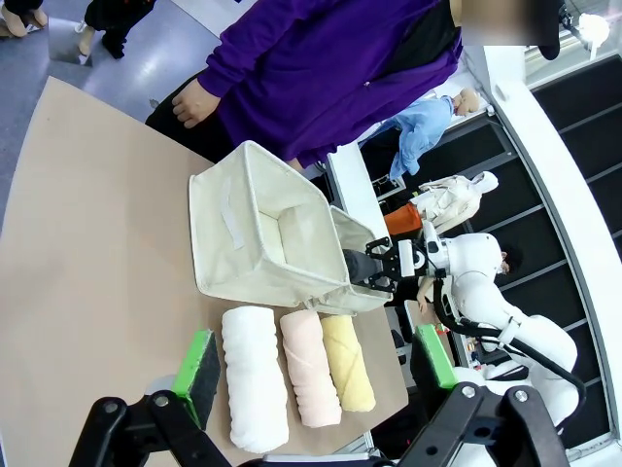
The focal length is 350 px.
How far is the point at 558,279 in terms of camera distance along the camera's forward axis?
3.484m

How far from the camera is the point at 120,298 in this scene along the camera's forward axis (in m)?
0.385

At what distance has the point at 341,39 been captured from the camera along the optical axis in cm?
54.6

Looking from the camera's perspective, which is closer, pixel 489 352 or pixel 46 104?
pixel 46 104

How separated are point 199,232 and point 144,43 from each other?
2139 mm

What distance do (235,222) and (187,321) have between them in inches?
6.35

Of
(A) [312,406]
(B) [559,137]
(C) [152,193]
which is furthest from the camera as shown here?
(B) [559,137]

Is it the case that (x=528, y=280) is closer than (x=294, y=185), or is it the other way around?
(x=294, y=185)

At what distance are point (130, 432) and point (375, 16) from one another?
63.0cm

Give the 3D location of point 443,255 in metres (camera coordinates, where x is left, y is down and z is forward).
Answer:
(-0.295, 0.035, 0.740)

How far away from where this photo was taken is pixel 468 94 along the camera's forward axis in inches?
79.20

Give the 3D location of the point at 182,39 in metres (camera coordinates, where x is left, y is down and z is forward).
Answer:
(1.027, -1.603, 2.372)

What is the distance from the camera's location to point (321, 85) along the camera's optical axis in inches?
24.26

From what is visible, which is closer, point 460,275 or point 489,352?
point 460,275

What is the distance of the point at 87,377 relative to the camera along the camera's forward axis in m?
0.302

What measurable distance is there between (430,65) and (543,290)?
160.29 inches

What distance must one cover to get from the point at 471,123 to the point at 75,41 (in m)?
4.822

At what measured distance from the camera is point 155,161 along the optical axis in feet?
1.736

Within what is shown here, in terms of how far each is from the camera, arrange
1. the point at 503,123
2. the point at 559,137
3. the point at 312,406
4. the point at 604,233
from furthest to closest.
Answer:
1. the point at 503,123
2. the point at 559,137
3. the point at 604,233
4. the point at 312,406

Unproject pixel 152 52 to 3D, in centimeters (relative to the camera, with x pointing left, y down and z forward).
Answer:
(107.4, -127.1, 198.1)

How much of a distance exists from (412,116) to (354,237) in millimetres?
1342

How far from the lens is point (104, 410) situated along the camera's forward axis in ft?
0.269

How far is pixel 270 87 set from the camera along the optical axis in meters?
0.637
